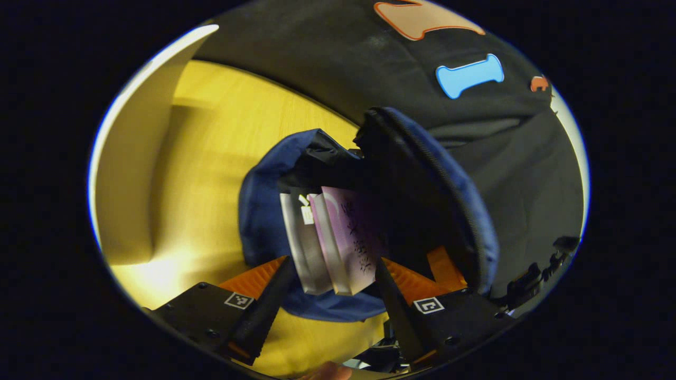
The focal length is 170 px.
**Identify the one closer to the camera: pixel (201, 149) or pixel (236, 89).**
Pixel (201, 149)

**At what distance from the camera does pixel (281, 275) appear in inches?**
4.5 inches

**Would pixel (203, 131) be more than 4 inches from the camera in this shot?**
Yes

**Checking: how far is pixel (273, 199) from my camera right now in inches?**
8.3 inches

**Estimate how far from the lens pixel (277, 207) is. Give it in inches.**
8.4 inches

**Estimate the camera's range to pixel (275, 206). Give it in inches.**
8.3 inches

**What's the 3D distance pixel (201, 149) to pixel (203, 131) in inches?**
1.4 inches

